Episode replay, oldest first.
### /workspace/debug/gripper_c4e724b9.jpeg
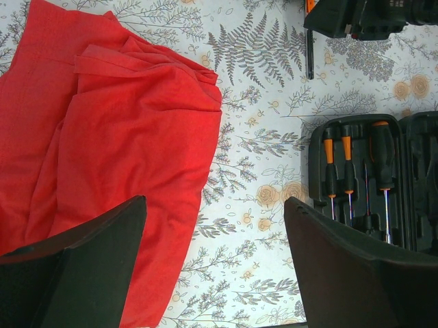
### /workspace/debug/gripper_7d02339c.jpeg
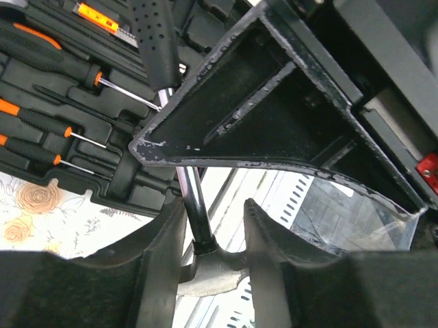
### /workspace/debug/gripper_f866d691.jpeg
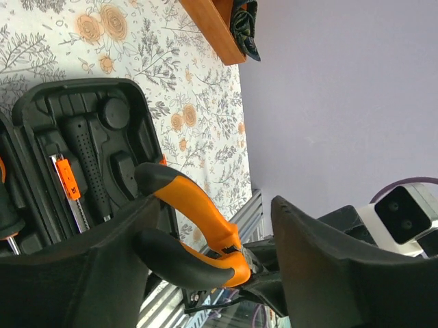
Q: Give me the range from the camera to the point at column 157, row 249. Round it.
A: 11 cm
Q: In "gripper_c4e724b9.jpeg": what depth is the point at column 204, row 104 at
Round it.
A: 29 cm
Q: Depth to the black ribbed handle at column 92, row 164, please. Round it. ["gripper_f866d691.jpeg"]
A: 27 cm
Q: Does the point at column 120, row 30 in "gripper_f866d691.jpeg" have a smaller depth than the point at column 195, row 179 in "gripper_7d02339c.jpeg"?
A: no
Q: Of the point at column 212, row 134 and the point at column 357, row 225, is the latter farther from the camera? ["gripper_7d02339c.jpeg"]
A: yes
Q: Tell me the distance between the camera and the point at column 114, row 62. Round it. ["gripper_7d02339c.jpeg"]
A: 28 cm
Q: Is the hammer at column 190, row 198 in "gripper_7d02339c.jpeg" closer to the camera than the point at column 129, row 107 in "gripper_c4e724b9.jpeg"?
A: yes
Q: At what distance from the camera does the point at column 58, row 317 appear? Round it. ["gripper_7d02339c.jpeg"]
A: 4 cm
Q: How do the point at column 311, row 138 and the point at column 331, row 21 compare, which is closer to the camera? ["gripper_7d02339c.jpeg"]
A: the point at column 331, row 21
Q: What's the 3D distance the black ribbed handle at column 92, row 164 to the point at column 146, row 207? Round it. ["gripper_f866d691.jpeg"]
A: 17 cm
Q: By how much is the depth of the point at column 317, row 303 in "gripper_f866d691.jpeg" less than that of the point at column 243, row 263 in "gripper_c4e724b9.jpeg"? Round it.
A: 27 cm
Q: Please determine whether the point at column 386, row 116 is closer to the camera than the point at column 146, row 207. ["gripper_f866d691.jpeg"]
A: no
